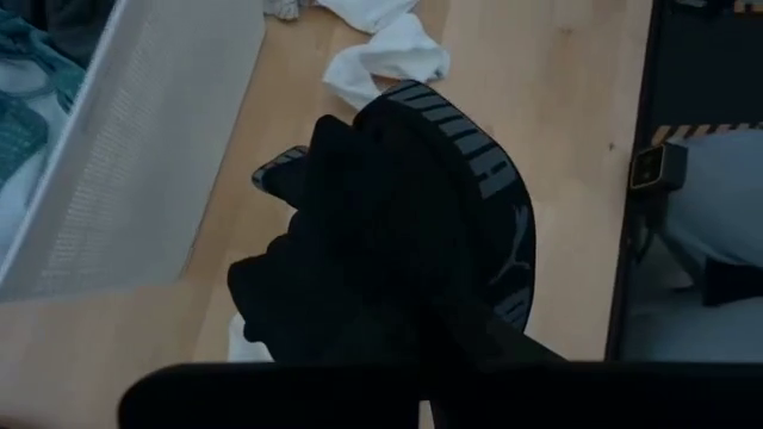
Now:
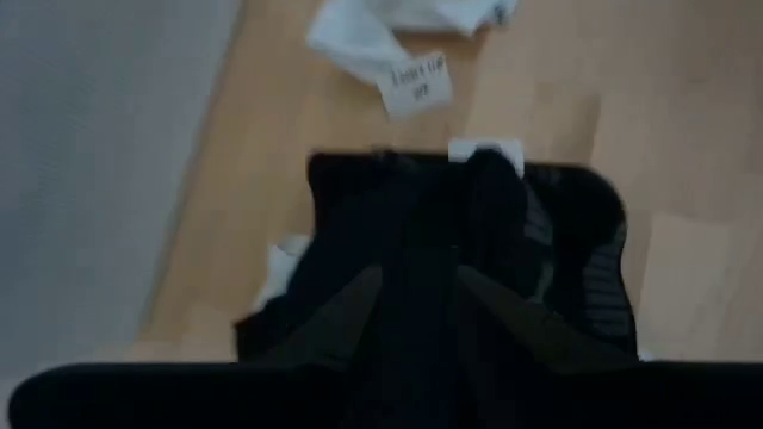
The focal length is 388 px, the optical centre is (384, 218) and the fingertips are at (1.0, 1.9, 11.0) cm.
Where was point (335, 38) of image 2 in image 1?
[337, 80]
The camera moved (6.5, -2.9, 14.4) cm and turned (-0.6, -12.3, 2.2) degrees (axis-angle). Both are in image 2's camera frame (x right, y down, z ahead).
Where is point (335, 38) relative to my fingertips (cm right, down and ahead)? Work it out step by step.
Same point in image 1: (337, 80)
Lens distortion: small
With the camera's turn undone = (337, 80) rotated by (0.6, 12.3, -2.2) degrees = (415, 76)
Shift in x = 415 - 335 = 80 px
Pixels from centre = 415 - 384 = 31 px
Depth = (focal length * move right - pixels from centre * move ahead) / shift = (388 * 6.5 - 31 * 14.4) / 80 = (2522 - 446.4) / 80 = 2075.6 / 80 = 25.9 cm
Right of the camera = (x - centre x) * depth / focal length = (335 - 384) * 25.9 / 388 = -3.3 cm
Down from the camera = (y - centre y) * depth / focal length = (38 - 218) * 25.9 / 388 = -12.0 cm
From the fingertips = (right, down, depth) - fingertips = (-3.3, -12.0, 25.9) - (1.0, 1.9, 11.0) = (-4.3, -13.9, 14.9) cm
Is that point where the fingertips would close? no
